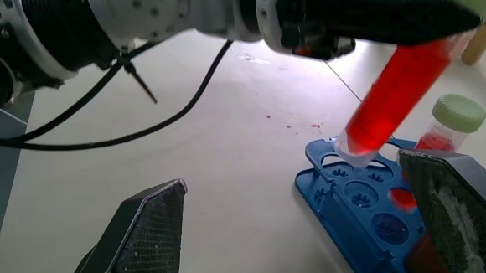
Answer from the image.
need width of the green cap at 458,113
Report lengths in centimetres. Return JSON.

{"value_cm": 3.3}

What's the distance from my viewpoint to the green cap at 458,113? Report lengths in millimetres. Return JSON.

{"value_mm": 221}

